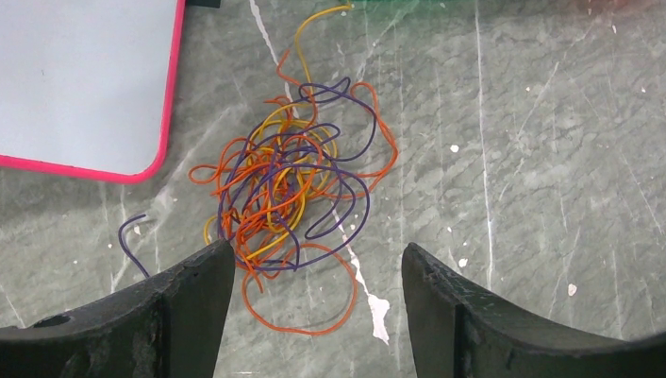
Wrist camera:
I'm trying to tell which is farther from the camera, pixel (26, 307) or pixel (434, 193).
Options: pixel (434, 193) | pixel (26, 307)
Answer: pixel (434, 193)
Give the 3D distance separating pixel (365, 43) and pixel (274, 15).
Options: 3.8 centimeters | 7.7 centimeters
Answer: 7.7 centimeters
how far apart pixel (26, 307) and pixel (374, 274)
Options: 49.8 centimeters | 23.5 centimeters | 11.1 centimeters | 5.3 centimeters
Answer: 23.5 centimeters
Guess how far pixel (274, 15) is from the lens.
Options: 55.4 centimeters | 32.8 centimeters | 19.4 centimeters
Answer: 32.8 centimeters
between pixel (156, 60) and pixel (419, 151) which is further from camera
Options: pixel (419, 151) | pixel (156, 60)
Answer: pixel (419, 151)
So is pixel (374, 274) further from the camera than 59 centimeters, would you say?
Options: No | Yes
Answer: No
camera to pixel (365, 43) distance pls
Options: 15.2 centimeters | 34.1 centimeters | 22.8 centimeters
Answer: 34.1 centimeters
